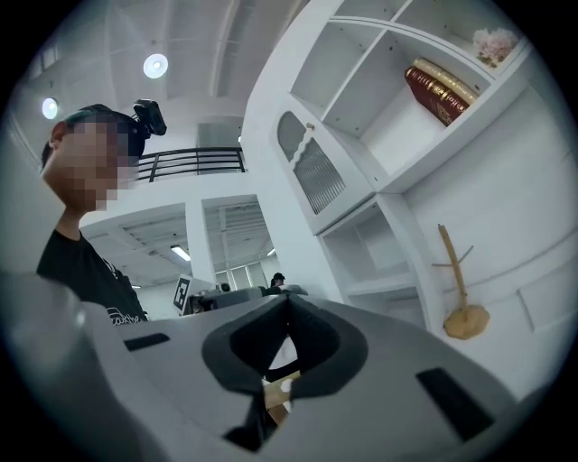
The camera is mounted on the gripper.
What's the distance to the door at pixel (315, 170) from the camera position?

Measured from the camera, the door at pixel (315, 170) is 472 mm away.

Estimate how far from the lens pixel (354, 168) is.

The estimated depth of pixel (354, 168) from the camera is 332 mm.

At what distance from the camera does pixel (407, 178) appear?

Pixel (407, 178) has a depth from the camera of 285 mm.

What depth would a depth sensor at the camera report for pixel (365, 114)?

Pixel (365, 114) is at a depth of 387 mm.

